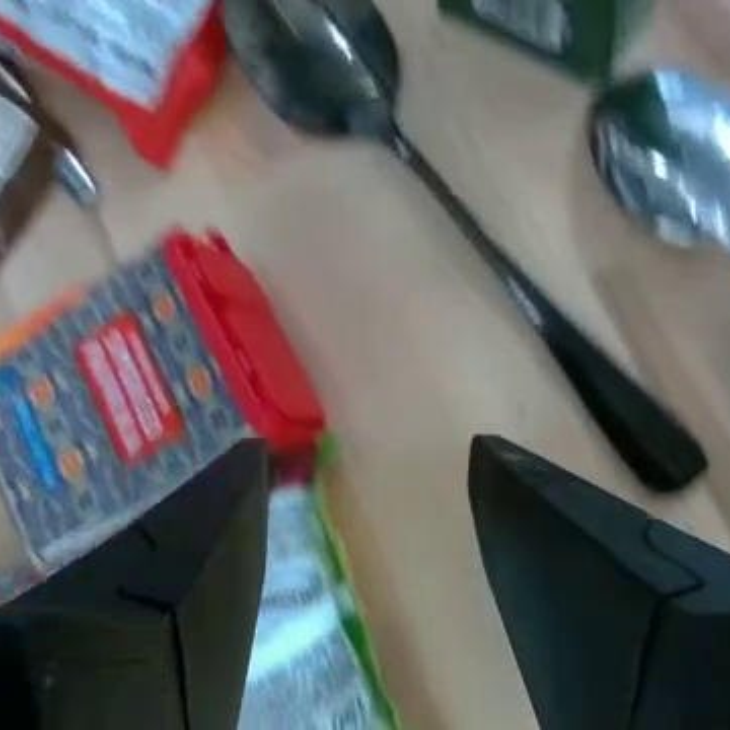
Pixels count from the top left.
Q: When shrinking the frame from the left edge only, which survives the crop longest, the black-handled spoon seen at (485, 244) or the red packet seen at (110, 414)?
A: the black-handled spoon
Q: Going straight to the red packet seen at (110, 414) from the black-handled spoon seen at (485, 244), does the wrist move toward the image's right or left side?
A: left
